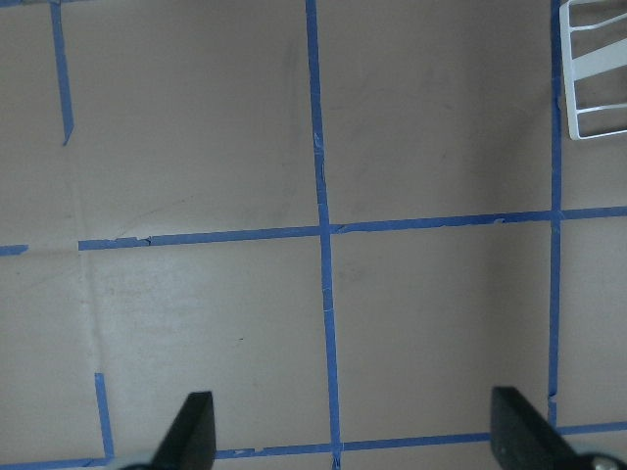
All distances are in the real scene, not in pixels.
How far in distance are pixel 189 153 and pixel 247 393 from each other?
0.843 ft

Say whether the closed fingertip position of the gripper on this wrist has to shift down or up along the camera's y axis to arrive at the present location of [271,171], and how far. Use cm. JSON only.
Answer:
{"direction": "up", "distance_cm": 12.1}

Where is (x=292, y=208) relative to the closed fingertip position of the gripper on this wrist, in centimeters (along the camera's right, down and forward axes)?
(-3.5, -8.5, 29.9)

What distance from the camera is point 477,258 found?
18.50 inches

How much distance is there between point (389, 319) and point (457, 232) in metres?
0.114

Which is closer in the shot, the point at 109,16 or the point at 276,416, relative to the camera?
the point at 109,16

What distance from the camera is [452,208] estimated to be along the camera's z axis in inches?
18.20

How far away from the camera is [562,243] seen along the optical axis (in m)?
0.469

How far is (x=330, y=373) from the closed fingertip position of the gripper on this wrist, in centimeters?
33.6

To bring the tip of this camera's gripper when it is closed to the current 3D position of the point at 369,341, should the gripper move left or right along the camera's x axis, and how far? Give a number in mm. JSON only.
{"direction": "right", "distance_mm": 45}

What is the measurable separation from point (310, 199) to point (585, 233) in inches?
11.23

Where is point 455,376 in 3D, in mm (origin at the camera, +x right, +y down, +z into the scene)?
(149, 151, 486)

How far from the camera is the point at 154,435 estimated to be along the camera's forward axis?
0.489 meters

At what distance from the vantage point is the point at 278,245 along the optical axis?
18.28 inches

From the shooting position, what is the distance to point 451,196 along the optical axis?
461 millimetres

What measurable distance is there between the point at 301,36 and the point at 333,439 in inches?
16.41

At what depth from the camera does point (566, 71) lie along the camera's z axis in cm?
44.0

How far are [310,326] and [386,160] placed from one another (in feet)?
0.617

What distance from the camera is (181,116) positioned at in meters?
0.445

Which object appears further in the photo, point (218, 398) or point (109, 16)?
point (218, 398)

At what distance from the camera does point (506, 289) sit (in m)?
0.475

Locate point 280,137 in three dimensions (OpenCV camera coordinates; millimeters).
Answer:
(-34, -96, 450)

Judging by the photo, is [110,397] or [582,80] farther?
[110,397]

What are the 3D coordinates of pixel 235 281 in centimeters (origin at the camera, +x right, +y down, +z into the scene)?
(-8.2, 4.8, 46.8)

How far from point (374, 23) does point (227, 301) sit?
311 millimetres
